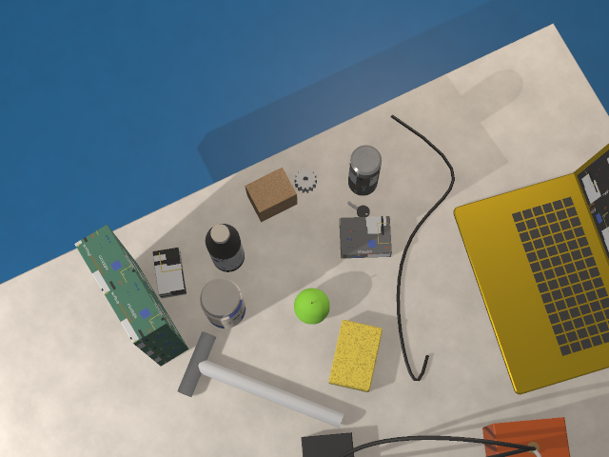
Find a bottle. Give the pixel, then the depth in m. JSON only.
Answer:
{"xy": [225, 248], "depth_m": 1.726}

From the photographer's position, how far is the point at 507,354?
5.924ft

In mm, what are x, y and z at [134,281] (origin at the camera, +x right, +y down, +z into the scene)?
(-253, 79, 1567)

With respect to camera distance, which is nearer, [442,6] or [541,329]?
[541,329]

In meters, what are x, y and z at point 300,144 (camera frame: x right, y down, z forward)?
(-0.008, -0.153, 1.915)

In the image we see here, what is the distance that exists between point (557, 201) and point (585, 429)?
0.400 metres

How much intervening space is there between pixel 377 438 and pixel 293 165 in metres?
0.507

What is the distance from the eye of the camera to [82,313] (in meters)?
1.843

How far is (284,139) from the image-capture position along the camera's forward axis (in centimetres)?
284.2

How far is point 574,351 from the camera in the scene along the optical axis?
1.805 metres

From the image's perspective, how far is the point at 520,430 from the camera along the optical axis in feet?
5.493

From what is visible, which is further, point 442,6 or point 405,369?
point 442,6

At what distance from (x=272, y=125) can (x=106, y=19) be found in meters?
0.562

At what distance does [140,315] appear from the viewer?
5.099 feet

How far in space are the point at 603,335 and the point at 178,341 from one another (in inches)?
28.63

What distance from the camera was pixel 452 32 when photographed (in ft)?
9.555

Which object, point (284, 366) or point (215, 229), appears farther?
point (284, 366)

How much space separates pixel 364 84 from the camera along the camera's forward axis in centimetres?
287.8
